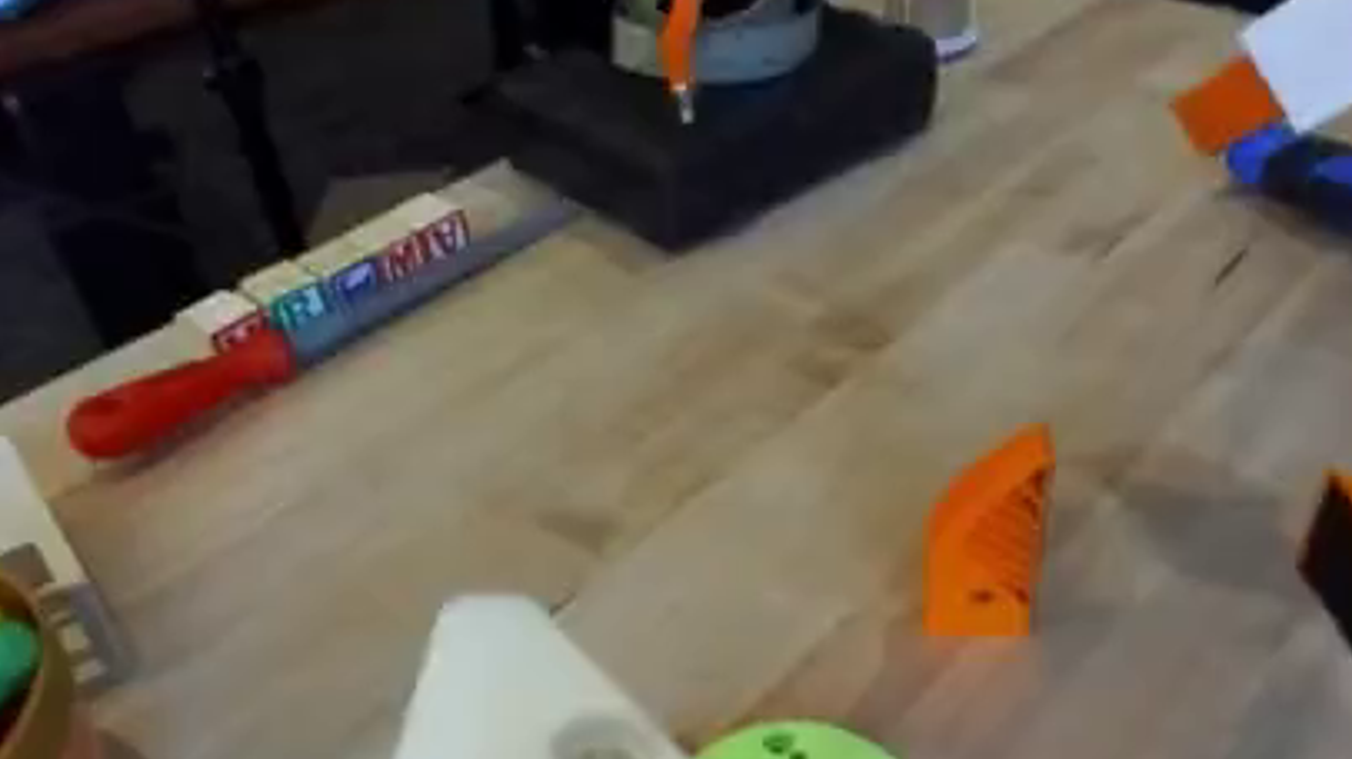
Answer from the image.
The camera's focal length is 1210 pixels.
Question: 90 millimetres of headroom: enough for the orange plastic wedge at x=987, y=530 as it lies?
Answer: yes

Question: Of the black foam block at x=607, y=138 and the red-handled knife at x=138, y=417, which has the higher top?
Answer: the black foam block

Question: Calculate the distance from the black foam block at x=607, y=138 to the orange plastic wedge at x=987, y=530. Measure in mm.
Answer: 355 millimetres

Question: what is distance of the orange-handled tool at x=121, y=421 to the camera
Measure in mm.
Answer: 543 millimetres

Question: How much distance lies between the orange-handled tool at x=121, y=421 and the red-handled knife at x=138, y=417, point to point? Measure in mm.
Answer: 7 millimetres

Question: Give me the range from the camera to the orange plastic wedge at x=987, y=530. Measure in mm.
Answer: 430 millimetres

